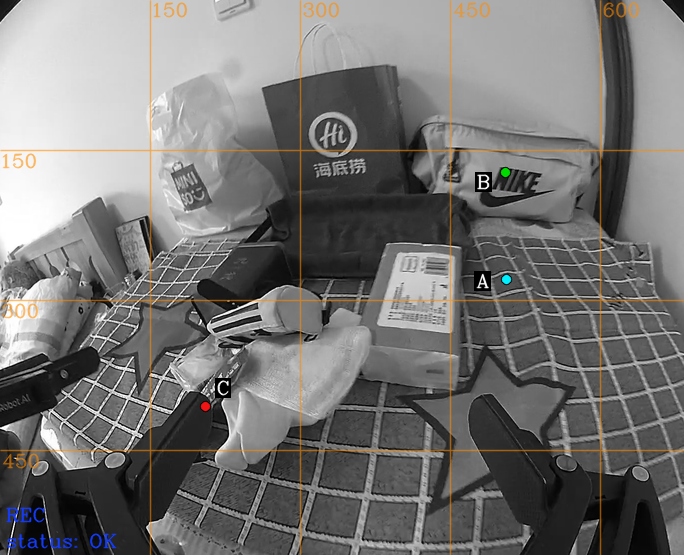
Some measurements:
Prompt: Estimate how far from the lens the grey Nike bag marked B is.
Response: Roughly 453 millimeters.

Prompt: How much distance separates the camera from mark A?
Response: Roughly 356 millimeters.

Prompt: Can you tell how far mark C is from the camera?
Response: Roughly 98 millimeters.

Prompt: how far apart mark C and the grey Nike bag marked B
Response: Roughly 535 millimeters.

